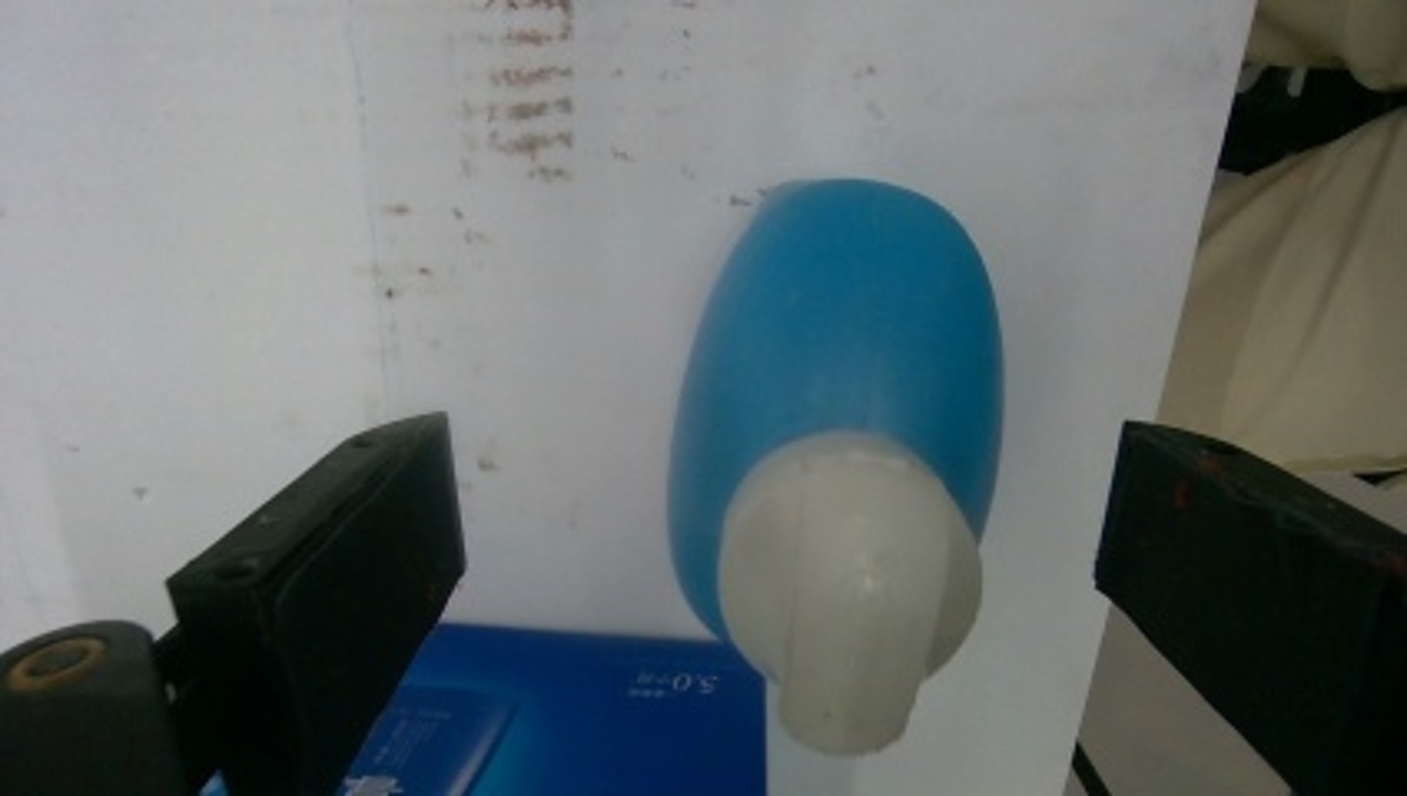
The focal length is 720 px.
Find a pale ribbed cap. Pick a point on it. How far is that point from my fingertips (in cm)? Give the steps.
Where the fingertips would meet: at (769, 441), depth ≈ 11.2 cm
Pale ribbed cap: at (851, 482), depth ≈ 8.8 cm
Forward = object depth - fingertip depth = 8.8 - 11.2 = -2.4 cm
Right of the fingertips ≈ 0.8 cm
Down from the fingertips ≈ 0.4 cm
Straight-line distance = sqrt(forward^2 + right^2 + down^2) = sqrt((-2.4)^2 + 0.8^2 + 0.4^2) = 2.6 cm
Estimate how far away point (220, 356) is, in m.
0.288
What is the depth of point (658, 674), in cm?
28.6
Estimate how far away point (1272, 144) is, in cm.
49.5
